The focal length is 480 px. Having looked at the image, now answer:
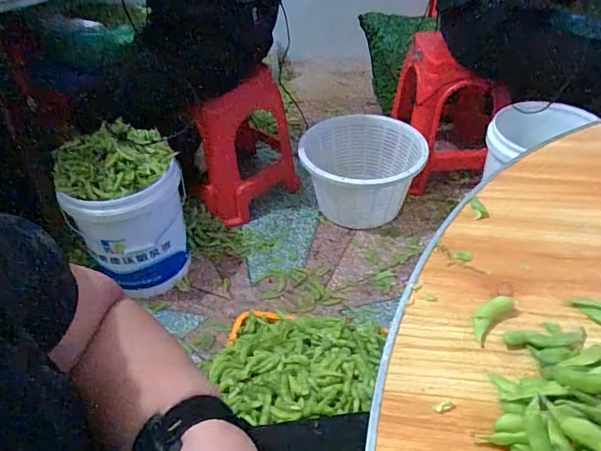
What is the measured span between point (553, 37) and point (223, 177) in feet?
3.364

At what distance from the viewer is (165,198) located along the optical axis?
1194 millimetres

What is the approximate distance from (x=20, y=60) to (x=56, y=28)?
5.07 inches

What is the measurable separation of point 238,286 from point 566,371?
107.1cm

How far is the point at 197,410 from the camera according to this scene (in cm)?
26.8

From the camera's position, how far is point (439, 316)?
15.15 inches

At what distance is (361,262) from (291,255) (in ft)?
0.691

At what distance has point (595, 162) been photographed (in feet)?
1.748

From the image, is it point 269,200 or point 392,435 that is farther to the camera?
point 269,200

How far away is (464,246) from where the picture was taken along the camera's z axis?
448 mm

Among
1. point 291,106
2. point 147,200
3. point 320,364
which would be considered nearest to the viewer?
point 320,364

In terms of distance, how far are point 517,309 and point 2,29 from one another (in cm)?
141.6

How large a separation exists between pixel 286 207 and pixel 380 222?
1.032ft

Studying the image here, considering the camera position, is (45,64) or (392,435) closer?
(392,435)

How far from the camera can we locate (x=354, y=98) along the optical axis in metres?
2.218

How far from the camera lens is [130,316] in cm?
33.8

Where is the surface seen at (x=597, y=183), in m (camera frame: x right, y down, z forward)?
(0.311, -0.044, 0.506)

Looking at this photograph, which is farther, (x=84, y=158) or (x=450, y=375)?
(x=84, y=158)

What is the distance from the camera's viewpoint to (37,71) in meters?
1.291

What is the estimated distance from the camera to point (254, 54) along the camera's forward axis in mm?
1424

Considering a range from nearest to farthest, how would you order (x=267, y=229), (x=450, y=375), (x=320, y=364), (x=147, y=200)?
(x=450, y=375)
(x=320, y=364)
(x=147, y=200)
(x=267, y=229)

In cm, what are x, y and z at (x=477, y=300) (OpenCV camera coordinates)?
(14.5, 6.2, 39.5)

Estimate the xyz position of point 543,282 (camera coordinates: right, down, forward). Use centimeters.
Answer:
(20.6, 4.8, 40.8)
